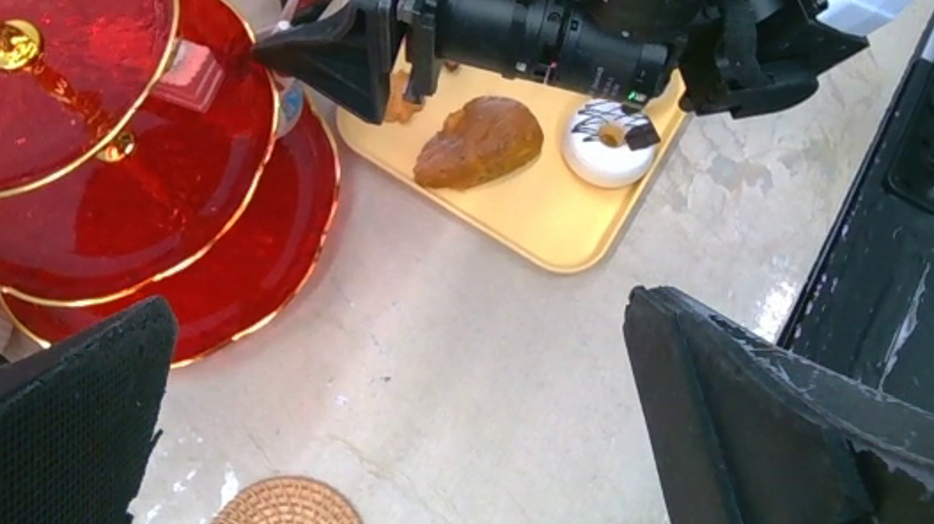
**Question:** Sweeping left in the camera image, does the gripper travel away from or toward the glazed donut?
a) away from
b) toward
**Answer:** a

**Question:** Turning the photo 90 degrees so its right edge becomes the bottom, would the glazed donut be below or above the gripper?
a) below
b) above
**Answer:** a

